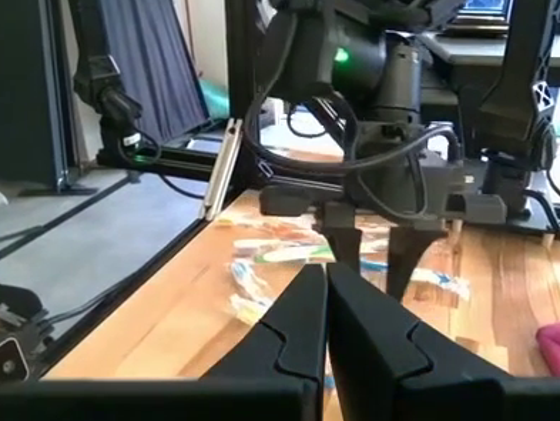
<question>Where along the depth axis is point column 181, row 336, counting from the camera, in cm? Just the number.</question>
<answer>42.4</answer>
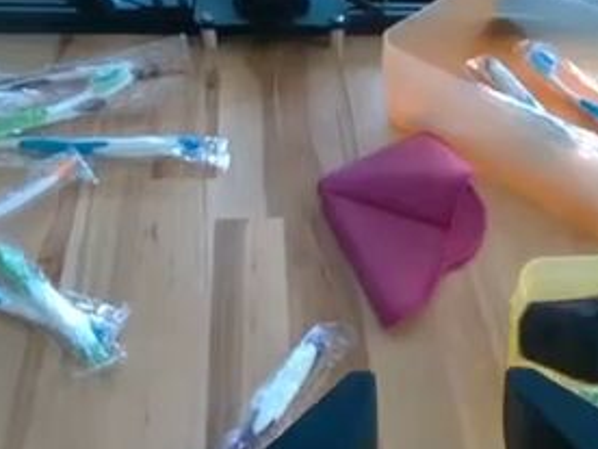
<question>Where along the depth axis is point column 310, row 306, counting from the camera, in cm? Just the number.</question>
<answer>41.3</answer>
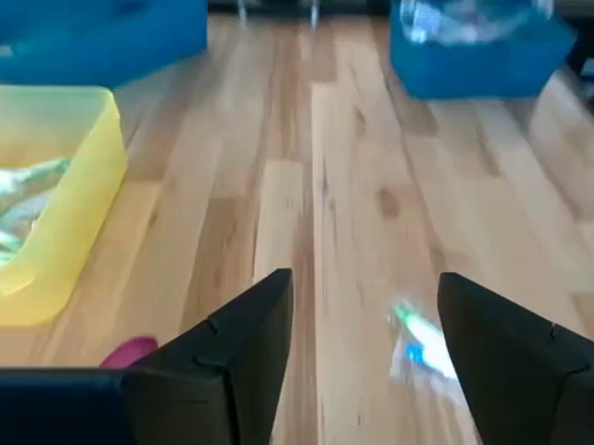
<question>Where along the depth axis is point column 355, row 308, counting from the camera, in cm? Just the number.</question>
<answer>27.0</answer>
